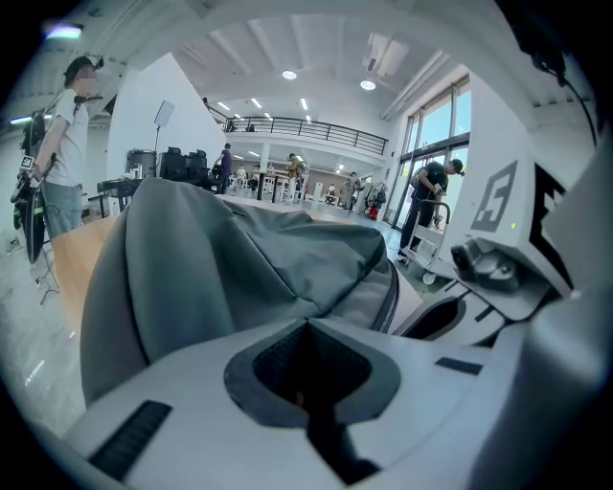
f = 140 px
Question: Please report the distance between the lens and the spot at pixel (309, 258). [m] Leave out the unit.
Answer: 0.198

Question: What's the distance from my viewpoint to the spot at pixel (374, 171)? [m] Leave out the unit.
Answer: 5.837

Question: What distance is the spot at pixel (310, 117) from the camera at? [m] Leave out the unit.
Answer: 4.924

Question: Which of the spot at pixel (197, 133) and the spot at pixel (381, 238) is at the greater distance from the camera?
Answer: spot at pixel (197, 133)

